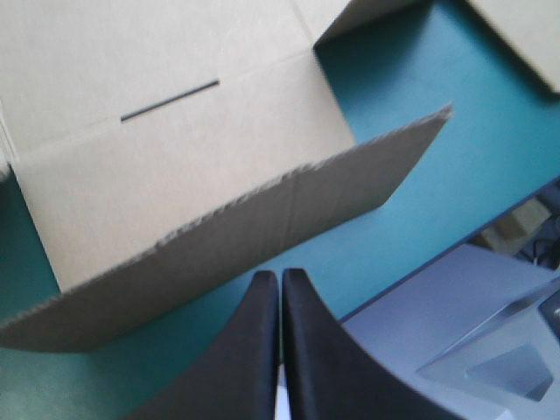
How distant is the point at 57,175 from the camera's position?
23.2 centimetres

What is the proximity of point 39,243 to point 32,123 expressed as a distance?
65 mm

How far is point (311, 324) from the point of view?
8.7 centimetres

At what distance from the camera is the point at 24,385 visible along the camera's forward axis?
0.211 m

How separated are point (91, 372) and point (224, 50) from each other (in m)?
0.187

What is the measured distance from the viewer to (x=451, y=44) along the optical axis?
274mm

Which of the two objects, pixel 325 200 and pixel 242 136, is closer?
pixel 325 200

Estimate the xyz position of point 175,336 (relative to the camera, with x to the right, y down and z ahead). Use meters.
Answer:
(-0.052, 0.076, 0.223)

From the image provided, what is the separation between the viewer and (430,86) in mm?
266

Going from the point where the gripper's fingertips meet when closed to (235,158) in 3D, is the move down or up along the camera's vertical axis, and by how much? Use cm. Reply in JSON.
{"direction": "up", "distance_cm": 4.8}

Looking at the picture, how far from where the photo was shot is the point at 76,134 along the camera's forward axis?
23.8cm

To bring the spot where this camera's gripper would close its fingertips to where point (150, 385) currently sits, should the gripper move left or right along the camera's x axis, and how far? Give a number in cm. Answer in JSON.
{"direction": "left", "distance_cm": 6.4}

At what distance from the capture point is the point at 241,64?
0.838ft

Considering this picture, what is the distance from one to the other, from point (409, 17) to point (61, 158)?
0.730 ft

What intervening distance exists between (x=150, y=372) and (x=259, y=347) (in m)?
0.165

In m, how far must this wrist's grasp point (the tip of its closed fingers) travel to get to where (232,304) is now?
0.116

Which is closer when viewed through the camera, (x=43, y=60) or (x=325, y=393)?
(x=325, y=393)

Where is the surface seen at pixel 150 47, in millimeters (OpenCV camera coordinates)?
(-72, -81, 251)

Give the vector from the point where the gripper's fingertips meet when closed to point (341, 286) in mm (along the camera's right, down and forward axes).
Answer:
(34, 23, 118)

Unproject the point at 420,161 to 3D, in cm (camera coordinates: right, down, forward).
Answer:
(8.5, -1.6, 25.7)

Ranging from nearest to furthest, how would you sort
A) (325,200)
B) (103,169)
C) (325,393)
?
(325,393), (325,200), (103,169)

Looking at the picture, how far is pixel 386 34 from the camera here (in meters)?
0.270

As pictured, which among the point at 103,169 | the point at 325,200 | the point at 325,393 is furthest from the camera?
the point at 103,169

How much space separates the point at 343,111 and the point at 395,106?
0.033m

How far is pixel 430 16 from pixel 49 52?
22.9 cm

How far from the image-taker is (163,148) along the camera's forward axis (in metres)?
0.241

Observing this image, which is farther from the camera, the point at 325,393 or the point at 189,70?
the point at 189,70
